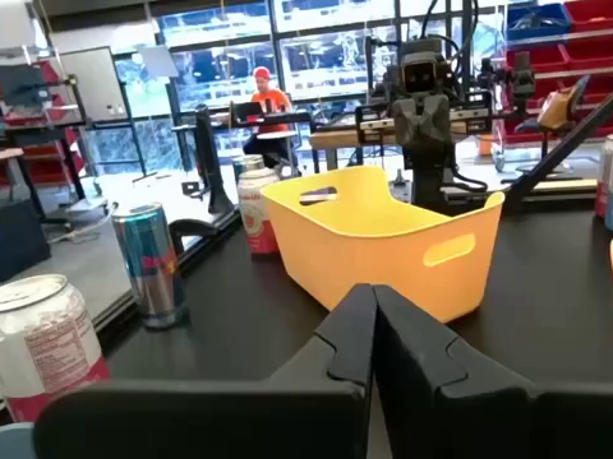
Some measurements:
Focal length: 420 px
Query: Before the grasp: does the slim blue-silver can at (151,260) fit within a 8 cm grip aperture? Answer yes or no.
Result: yes
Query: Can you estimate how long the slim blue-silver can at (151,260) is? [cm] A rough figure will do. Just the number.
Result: 14
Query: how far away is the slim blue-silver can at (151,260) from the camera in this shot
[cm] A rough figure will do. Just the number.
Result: 45
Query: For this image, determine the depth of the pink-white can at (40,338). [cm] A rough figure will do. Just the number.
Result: 28
